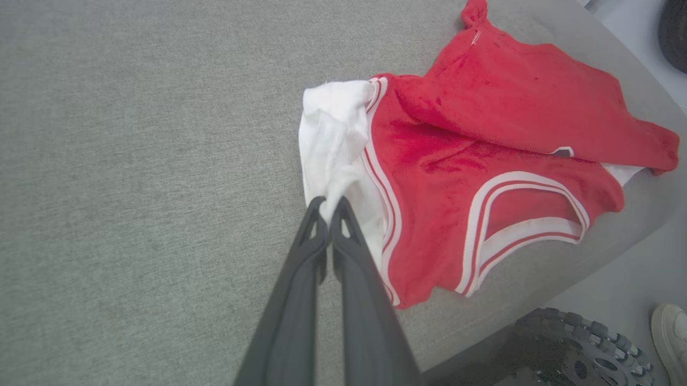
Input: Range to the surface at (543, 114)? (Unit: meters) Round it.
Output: Approx. 0.27 meters.
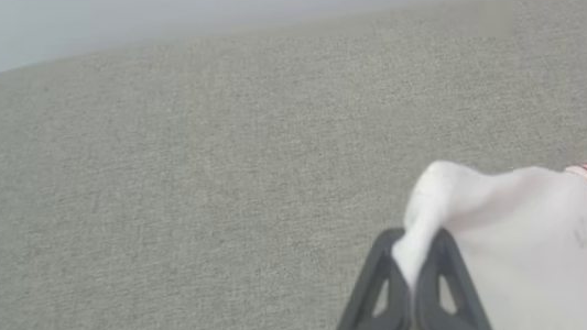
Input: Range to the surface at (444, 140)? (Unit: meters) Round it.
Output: Approx. 0.31 meters.
